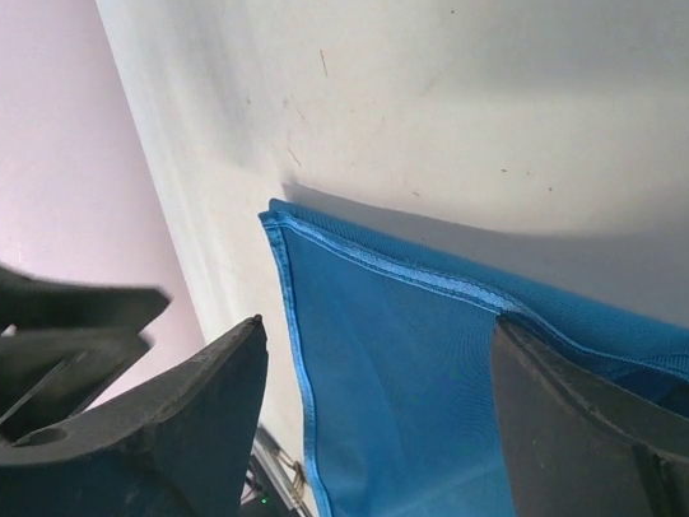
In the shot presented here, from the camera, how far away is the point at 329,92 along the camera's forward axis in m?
0.219

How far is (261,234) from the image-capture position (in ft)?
1.225

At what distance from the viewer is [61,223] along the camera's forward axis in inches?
32.29

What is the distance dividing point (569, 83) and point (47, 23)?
2.710ft

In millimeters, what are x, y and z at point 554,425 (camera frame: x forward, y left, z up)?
(92, -36, -29)

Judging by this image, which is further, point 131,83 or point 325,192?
point 131,83

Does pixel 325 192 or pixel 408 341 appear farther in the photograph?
pixel 325 192

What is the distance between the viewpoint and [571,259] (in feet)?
0.430

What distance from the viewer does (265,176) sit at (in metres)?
0.324

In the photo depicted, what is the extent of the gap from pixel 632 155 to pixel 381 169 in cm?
10.4

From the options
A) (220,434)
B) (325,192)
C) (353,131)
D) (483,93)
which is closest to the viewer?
(220,434)

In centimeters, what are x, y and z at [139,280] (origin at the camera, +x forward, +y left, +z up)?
(88.7, 32.1, -3.5)

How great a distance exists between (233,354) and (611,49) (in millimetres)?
97

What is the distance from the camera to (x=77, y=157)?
807mm

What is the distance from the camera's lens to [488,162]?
0.147m

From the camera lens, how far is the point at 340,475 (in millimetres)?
324

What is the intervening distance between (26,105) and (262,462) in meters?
0.574

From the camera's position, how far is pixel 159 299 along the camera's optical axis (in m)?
0.336

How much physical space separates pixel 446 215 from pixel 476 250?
0.052 ft

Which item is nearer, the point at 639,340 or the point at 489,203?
the point at 639,340

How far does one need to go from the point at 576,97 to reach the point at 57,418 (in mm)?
283

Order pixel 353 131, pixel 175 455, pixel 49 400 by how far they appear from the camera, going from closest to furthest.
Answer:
pixel 175 455, pixel 353 131, pixel 49 400

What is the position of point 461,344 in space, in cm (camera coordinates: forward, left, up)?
(18.2, -3.9, -2.9)
